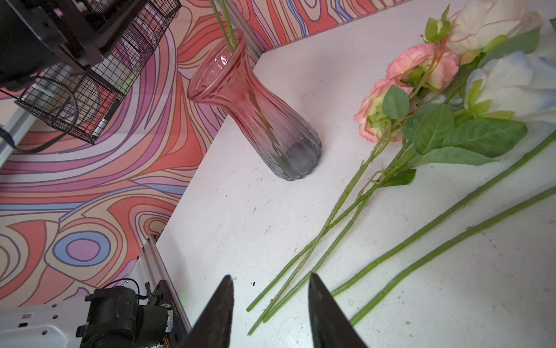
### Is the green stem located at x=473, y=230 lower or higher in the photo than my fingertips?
In the photo, the green stem located at x=473, y=230 appears higher than the fingertips.

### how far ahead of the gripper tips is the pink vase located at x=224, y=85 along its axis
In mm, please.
About 167 mm, forward only.

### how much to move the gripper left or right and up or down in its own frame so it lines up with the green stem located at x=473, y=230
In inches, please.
Move the gripper 8.0 in right and 1.7 in down.

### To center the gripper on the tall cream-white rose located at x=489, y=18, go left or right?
The answer is right.

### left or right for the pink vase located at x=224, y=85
Left, I think.

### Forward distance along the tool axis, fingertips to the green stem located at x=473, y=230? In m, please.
It's 0.081 m.

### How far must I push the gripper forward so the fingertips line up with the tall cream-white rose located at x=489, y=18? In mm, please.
Around 209 mm to go.

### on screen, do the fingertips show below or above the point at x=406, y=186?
The fingertips appear below the point at x=406, y=186 in the photo.

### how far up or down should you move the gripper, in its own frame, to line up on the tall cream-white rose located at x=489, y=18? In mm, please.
It's 135 mm up.

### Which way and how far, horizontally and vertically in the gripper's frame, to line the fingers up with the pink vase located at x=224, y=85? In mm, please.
In the gripper's frame, pointing the fingers straight at the pink vase located at x=224, y=85 calls for a shift of 43 mm left and 73 mm up.

